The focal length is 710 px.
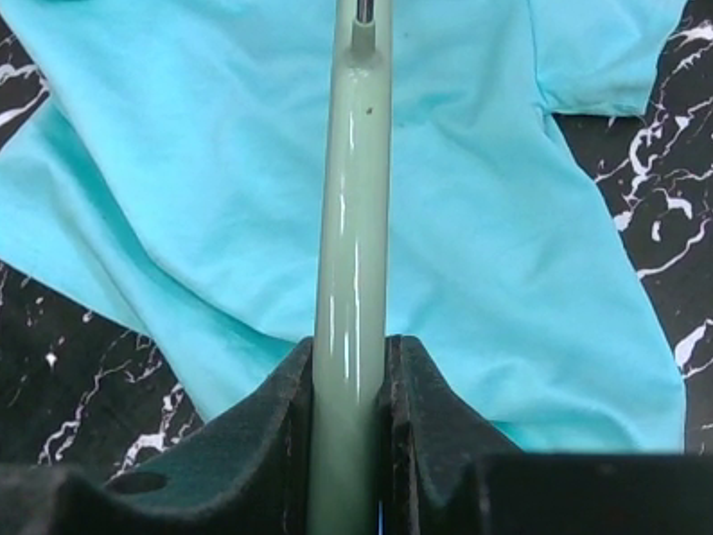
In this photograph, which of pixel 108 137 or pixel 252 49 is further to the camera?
pixel 252 49

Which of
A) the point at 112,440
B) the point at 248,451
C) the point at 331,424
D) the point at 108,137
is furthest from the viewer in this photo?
the point at 112,440

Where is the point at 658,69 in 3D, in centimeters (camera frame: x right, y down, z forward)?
(17.5, -11.5, 39.8)

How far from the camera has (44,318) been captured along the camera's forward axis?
0.40 m

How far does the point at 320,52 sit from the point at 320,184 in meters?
0.08

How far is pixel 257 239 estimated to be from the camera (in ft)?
1.17

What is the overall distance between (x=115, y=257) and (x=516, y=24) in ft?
0.82

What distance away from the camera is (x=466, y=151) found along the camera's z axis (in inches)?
15.28

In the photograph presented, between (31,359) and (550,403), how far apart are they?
0.909ft

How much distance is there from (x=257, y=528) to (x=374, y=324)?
5.7 cm

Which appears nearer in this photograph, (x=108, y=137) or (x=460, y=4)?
(x=108, y=137)

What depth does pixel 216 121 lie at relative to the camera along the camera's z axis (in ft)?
1.25

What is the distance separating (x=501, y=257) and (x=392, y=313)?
0.237 feet

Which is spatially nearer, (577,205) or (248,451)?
(248,451)

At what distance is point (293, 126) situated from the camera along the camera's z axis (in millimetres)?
397

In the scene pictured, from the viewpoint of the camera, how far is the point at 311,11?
1.384ft

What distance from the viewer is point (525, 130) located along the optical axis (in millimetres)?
376

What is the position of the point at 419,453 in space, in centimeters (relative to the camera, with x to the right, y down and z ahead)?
(0.7, 2.2, 8.2)

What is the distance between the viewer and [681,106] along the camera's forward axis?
39.2 cm

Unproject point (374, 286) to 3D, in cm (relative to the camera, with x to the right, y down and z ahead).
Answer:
(0.3, 0.3, 11.9)

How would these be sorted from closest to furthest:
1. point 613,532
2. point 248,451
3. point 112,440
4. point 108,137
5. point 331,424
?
point 613,532 < point 248,451 < point 331,424 < point 108,137 < point 112,440

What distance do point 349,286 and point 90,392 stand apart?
12.25 inches

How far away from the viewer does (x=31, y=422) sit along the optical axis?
1.269 ft
